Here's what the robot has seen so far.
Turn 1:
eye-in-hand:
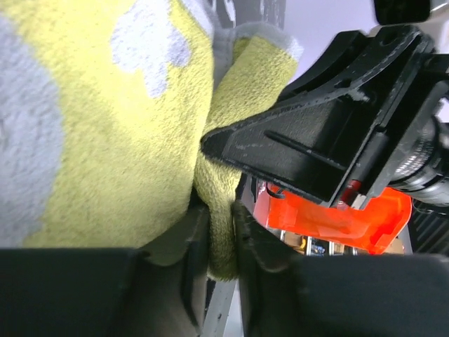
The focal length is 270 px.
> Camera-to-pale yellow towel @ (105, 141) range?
0.081 m
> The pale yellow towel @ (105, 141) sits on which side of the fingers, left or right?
Left
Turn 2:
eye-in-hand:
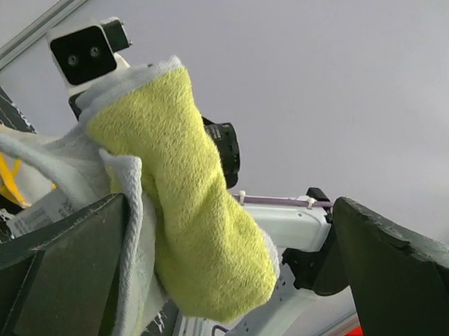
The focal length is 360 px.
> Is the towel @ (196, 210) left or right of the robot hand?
Left
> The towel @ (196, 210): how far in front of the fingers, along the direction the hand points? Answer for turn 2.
0.010 m
